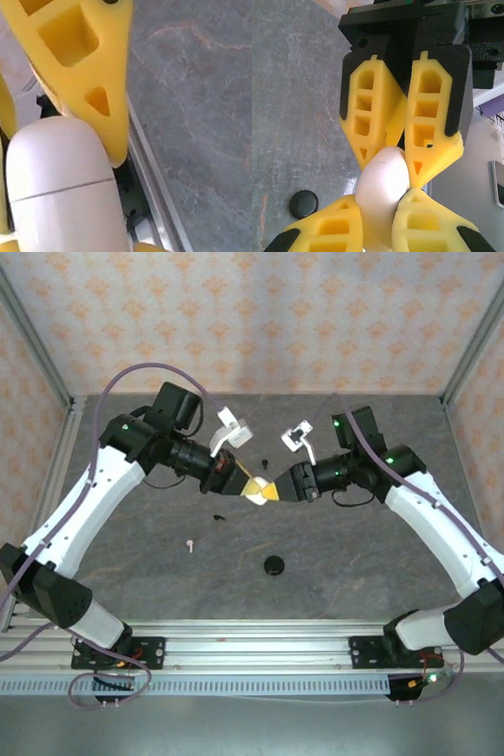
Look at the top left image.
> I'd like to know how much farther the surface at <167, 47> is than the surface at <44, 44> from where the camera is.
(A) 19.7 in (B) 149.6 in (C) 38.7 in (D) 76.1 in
A
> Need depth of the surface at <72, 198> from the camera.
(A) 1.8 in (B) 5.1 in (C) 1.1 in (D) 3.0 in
D
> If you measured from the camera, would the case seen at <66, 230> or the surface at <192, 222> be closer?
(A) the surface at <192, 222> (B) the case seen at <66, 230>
B
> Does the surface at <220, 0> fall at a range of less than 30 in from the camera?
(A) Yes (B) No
A
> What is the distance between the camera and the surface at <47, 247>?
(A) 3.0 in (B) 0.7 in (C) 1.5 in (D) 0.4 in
A
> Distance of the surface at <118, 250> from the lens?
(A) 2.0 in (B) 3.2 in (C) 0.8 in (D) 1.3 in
B
